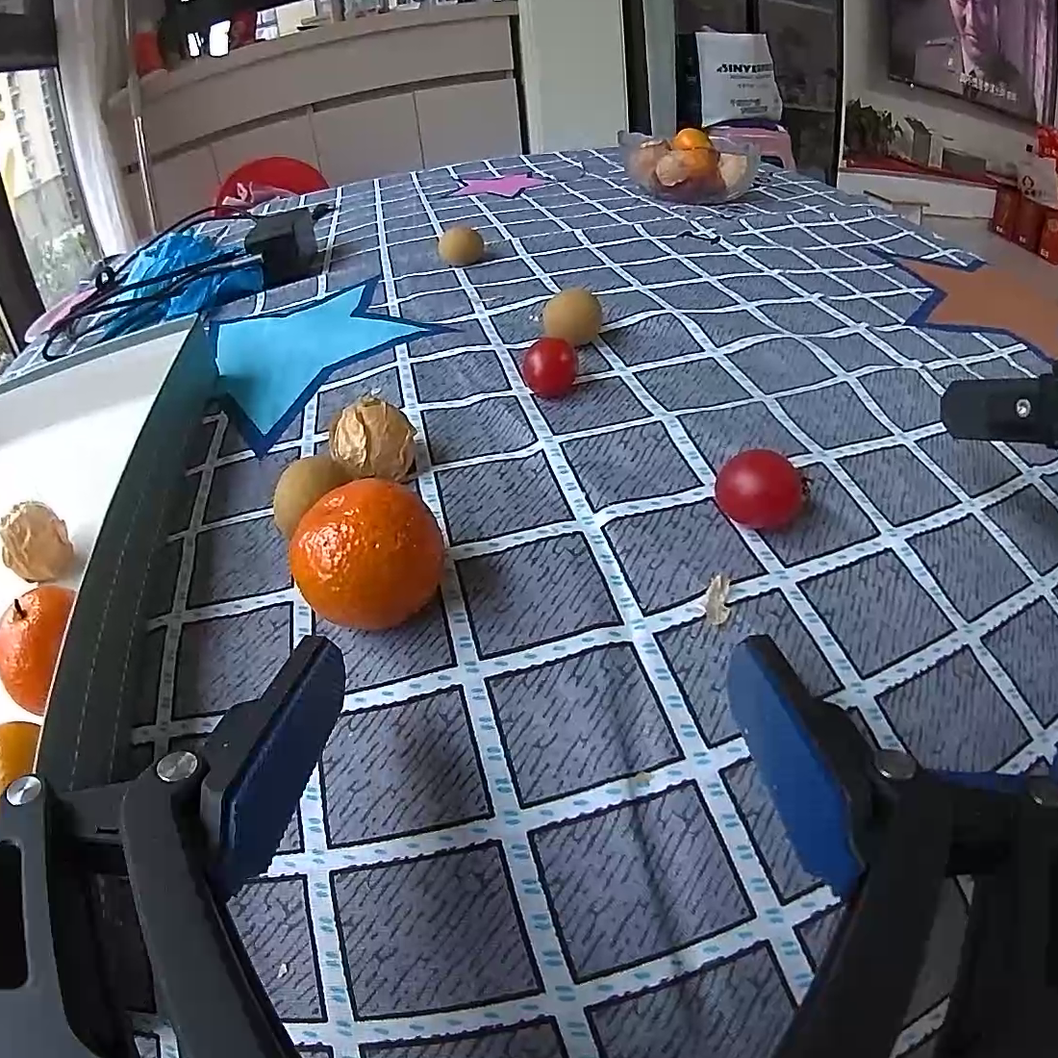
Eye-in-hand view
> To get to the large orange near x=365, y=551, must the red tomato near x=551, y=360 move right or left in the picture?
Left.
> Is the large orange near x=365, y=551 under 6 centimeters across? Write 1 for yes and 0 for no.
1
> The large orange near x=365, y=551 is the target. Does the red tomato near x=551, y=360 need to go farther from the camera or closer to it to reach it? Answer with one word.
Closer.
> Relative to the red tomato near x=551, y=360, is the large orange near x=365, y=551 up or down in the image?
Down.
